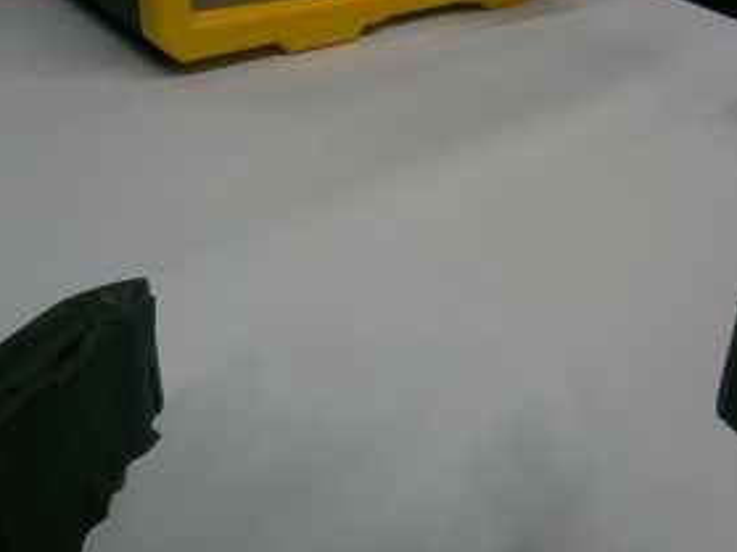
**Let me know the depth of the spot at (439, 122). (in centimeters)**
around 29.2 cm

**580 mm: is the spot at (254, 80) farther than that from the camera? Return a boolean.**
false

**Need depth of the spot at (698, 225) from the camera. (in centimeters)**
around 26.1 cm

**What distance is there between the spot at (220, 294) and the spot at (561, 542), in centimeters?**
around 12.2 cm

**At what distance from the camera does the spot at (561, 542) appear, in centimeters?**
around 14.3 cm

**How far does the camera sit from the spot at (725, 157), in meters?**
around 0.318 m

